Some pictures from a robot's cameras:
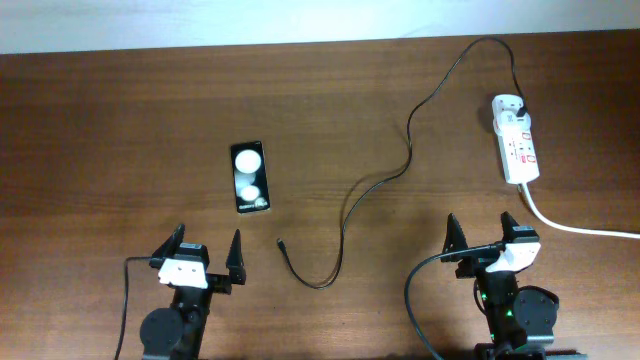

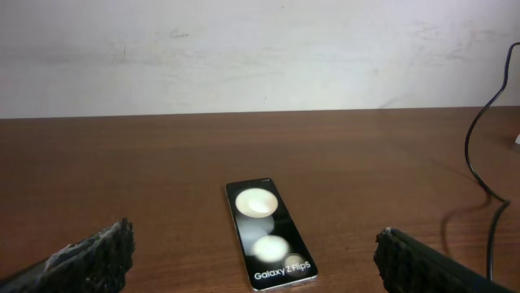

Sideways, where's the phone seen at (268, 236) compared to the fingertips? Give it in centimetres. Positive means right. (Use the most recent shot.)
1.0
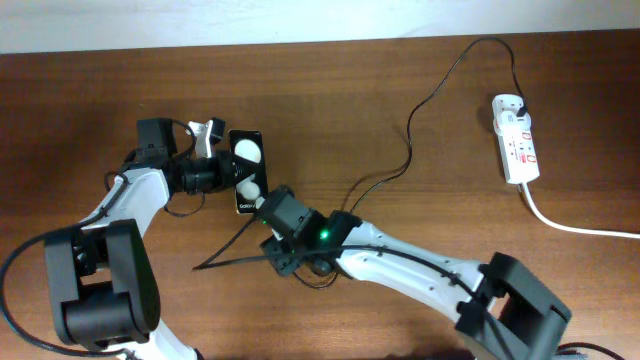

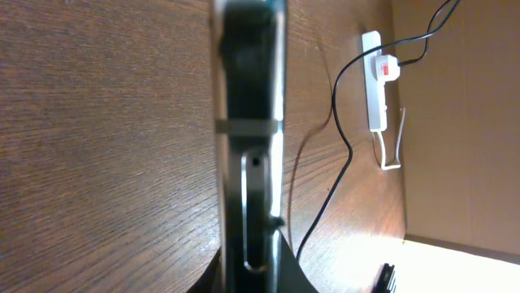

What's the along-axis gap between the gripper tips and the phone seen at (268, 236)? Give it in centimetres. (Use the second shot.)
15.9
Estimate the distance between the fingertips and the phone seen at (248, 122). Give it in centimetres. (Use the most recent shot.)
5.5
